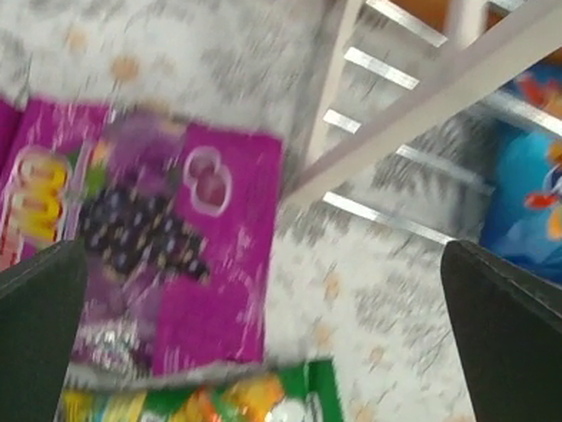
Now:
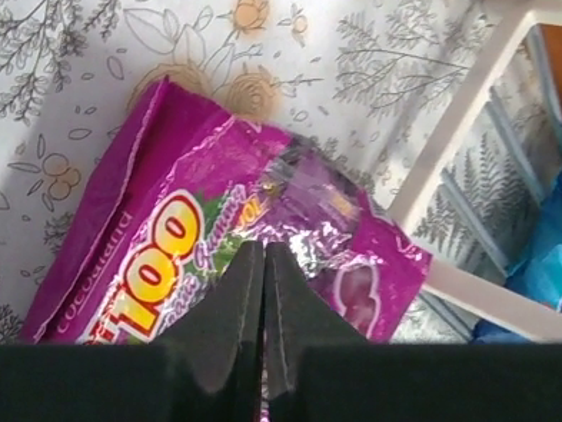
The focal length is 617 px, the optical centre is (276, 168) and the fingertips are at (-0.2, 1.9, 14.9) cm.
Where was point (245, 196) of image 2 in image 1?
[92, 144]
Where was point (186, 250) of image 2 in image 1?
[68, 183]
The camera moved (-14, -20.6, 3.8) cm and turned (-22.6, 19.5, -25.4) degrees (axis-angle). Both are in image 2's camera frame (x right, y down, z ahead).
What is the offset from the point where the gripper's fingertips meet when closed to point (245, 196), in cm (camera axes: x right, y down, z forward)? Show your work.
Same point in image 1: (92, 144)
Lens distortion: small
Corrected for the turn = (92, 144) rotated by (22.6, -19.5, 25.4) degrees = (-112, -309)
Shift in y = -309 - 196 = -505 px
Pixels from centre = -309 - 168 = -477 px
Depth = (focal length * move down - pixels from centre * move ahead) / shift = (617 * (-20.6) - (-477) * 3.8) / (-505) = (-12710.2 - (-1812.6)) / (-505) = -10897.6 / (-505) = 21.6 cm
Right of the camera = (x - centre x) * depth / focal length = (245 - 276) * 21.6 / 617 = -1.1 cm
Down from the camera = (y - centre y) * depth / focal length = (196 - 168) * 21.6 / 617 = 1.0 cm
Offset = (right, down, depth) - fingertips = (-1.1, 1.0, 21.6) - (-0.2, 1.9, 14.9) = (-0.9, -0.9, 6.7) cm
Is that point where the fingertips would close? no
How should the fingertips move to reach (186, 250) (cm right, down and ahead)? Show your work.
Same point in image 1: (68, 183)
Lens distortion: small
Corrected for the turn = (68, 183) rotated by (22.6, -19.5, 25.4) degrees = (-163, -275)
Shift in y = -275 - 250 = -525 px
Pixels from centre = -275 - 168 = -443 px
Depth = (focal length * move down - pixels from centre * move ahead) / shift = (617 * (-20.6) - (-443) * 3.8) / (-525) = (-12710.2 - (-1683.4)) / (-525) = -11026.8 / (-525) = 21.0 cm
Right of the camera = (x - centre x) * depth / focal length = (186 - 276) * 21.0 / 617 = -3.1 cm
Down from the camera = (y - centre y) * depth / focal length = (250 - 168) * 21.0 / 617 = 2.8 cm
Offset = (right, down, depth) - fingertips = (-3.1, 2.8, 21.0) - (-0.2, 1.9, 14.9) = (-2.9, 0.9, 6.1) cm
Is that point where the fingertips would close? no
